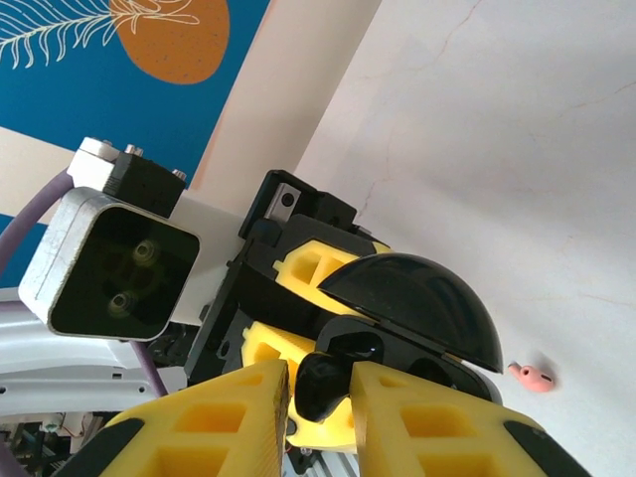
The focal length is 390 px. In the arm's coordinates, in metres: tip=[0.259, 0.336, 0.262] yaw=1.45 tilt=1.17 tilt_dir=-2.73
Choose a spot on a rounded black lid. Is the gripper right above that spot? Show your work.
Rounded black lid: at (411, 292)
Going straight down, the gripper lands at: (321, 378)
Gap right in the image ≈ 0.019 m
Gap up in the image ≈ 0.019 m
Image right, in the arm's axes = (cos(yaw), sin(yaw)) = (cos(1.45), sin(1.45)) = (0.121, 0.993)
Image up, in the arm's axes = (-sin(yaw), cos(yaw)) = (-0.993, 0.121)
Move = gap right × image right + gap up × image up = 0.019 × (0.121, 0.993) + 0.019 × (-0.993, 0.121) = (-0.017, 0.021) m
Goal = tip + move = (0.259, 0.336) + (-0.017, 0.021) = (0.242, 0.357) m
Distance to move = √((-0.017)² + 0.021²) = 0.027 m
Lined up (within 0.02 m)? 0.027 ≥ 0.02, so no
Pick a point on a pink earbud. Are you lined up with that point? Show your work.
Pink earbud: at (533, 378)
Going straight down, the gripper lands at: (321, 378)
Gap right in the image ≈ -0.048 m, ignoring height (the point only appears right of the landing spot because of the viewpoint)
Gap up in the image ≈ 0.020 m
Image right, in the arm's axes = (cos(yaw), sin(yaw)) = (cos(1.45), sin(1.45)) = (0.121, 0.993)
Image up, in the arm's axes = (-sin(yaw), cos(yaw)) = (-0.993, 0.121)
Move = gap right × image right + gap up × image up = -0.048 × (0.121, 0.993) + 0.020 × (-0.993, 0.121) = (-0.026, -0.045) m
Goal = tip + move = (0.259, 0.336) + (-0.026, -0.045) = (0.233, 0.291) m
Distance to move = √((-0.026)² + (-0.045)²) = 0.052 m
Lined up (within 0.02 m)? 0.052 ≥ 0.02, so no
